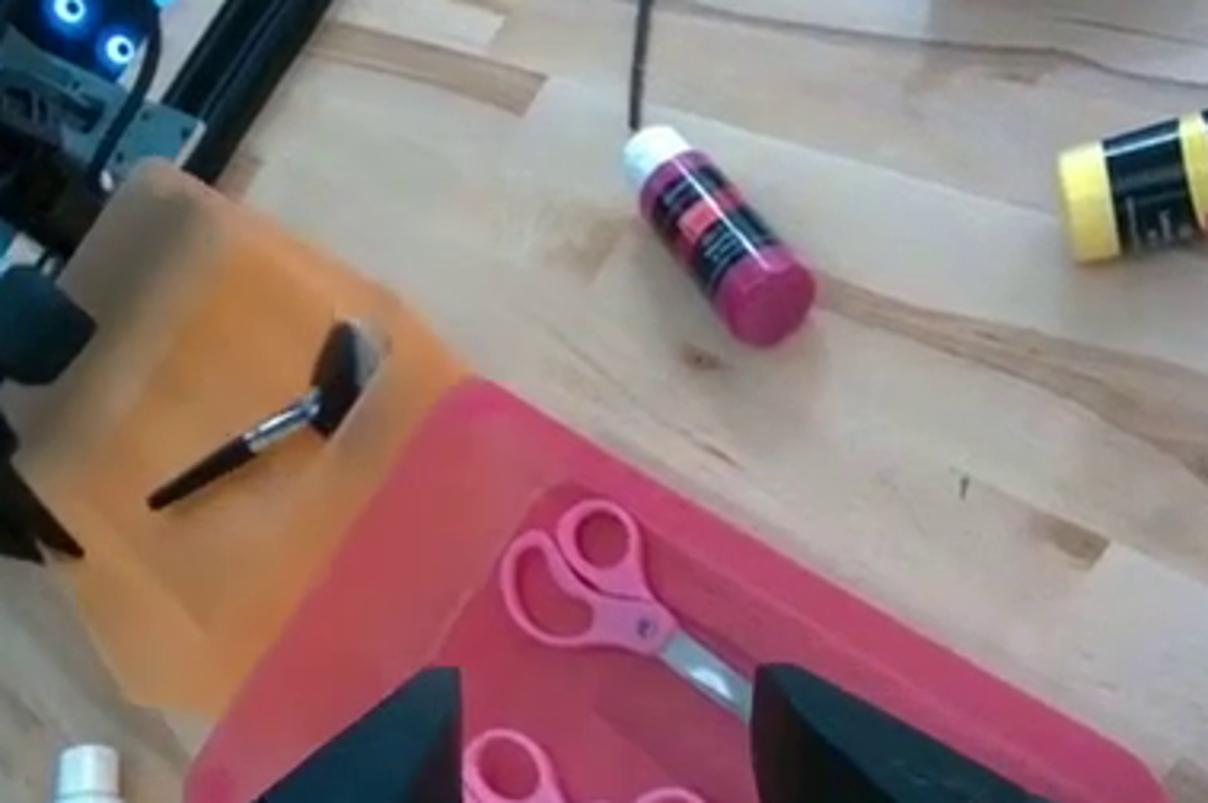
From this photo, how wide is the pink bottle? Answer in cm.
2.8 centimetres
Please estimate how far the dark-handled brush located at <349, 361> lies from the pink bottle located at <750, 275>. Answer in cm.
20.6 centimetres
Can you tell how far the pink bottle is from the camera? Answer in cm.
34.8 centimetres
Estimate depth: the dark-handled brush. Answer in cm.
48.1 centimetres
